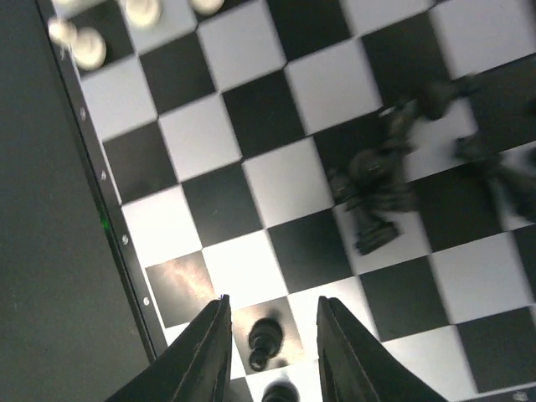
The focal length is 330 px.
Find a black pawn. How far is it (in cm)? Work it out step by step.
Position in the image: (265, 338)
Edges: (249, 345), (280, 345)
Apparent size = 280 - 249 = 31 px
Actual size ~ 1.5 cm
Depth = focal length * actual size / apparent size = 330 * 1.5 / 31 = 16.0 cm
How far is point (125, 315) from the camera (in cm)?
17.7
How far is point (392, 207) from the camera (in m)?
0.12
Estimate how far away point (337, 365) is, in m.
0.07
